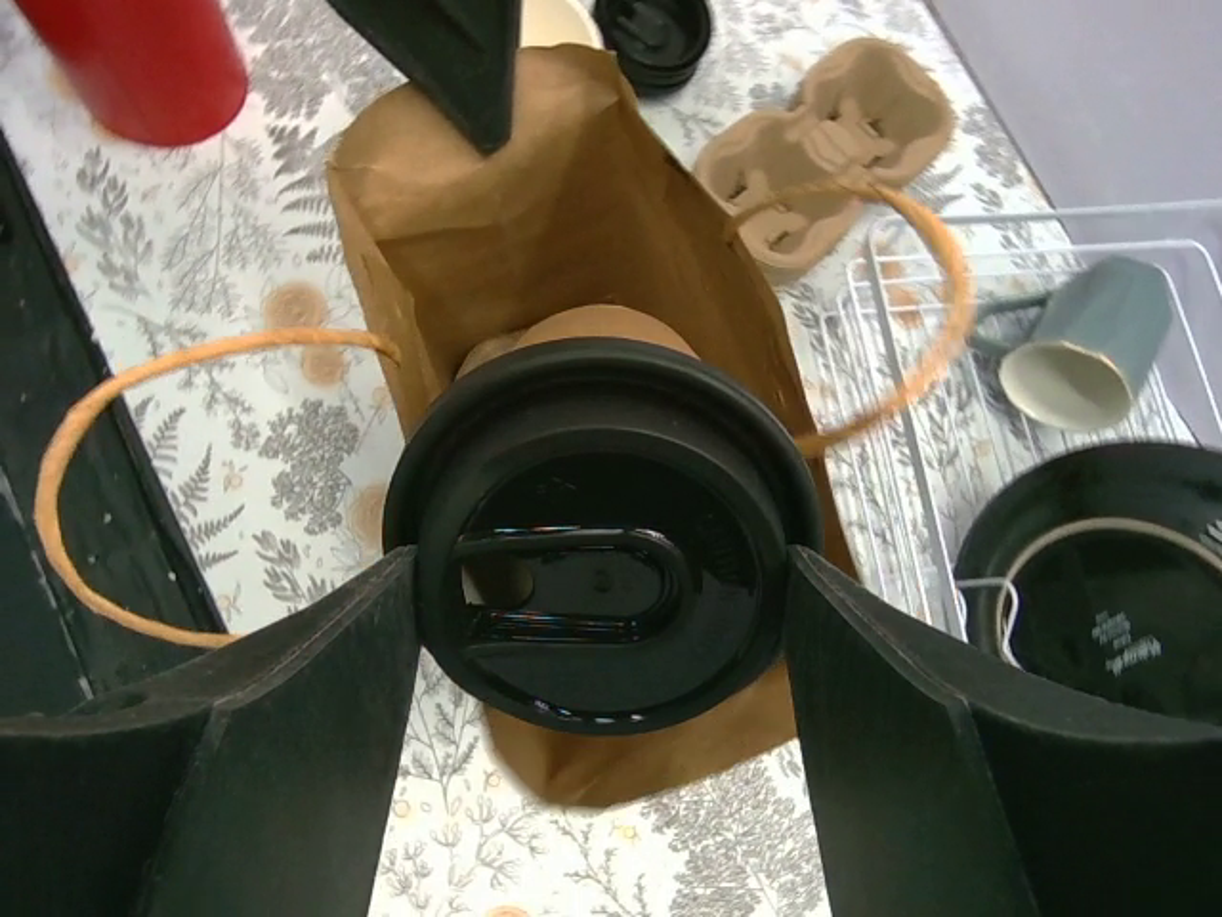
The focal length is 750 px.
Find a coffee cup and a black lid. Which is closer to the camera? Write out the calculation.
Coffee cup: pixel (1075, 373), depth ≈ 49.7 cm
Black lid: pixel (631, 497), depth ≈ 13.3 cm
Depths: 13.3 < 49.7
Closer to the camera: black lid
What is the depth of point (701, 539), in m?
0.135
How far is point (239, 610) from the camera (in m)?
0.441
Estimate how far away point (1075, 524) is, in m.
0.421
